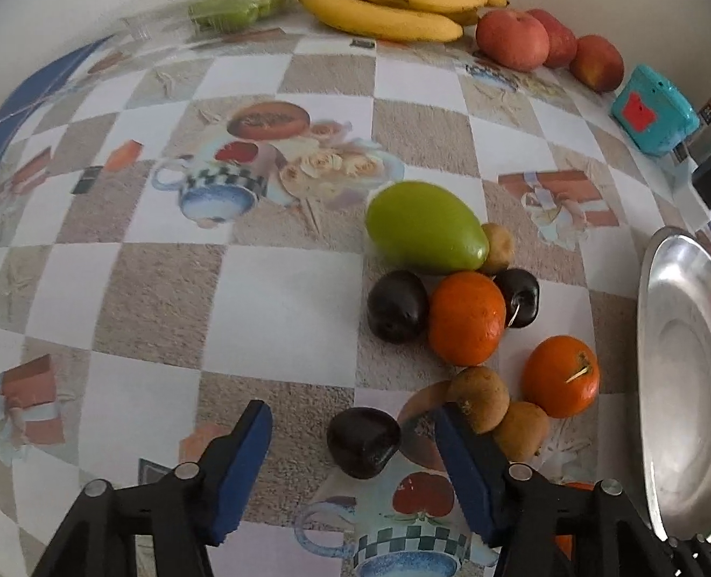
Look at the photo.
Q1. Give me the range from the camera to the spot at pixel 434,86. [m]
A1. Around 0.212 meters.

Q2. closer one? the spot at pixel 593,279 / the spot at pixel 326,370
A2. The spot at pixel 326,370.

Q3. How far away from the viewer does the spot at pixel 564,383 sit? [m]
A3. Around 0.109 meters.

Q4. How far would I have to move to get from the spot at pixel 593,279 to the spot at pixel 564,383 in a straight line? [m]
A4. Around 0.091 meters.

Q5. Order the spot at pixel 366,481 and the spot at pixel 331,192 by distance to the camera: which is closest?
A5. The spot at pixel 366,481.

Q6. For this image, is the spot at pixel 511,295 less than 0.2 meters away from the camera?
A6. Yes.

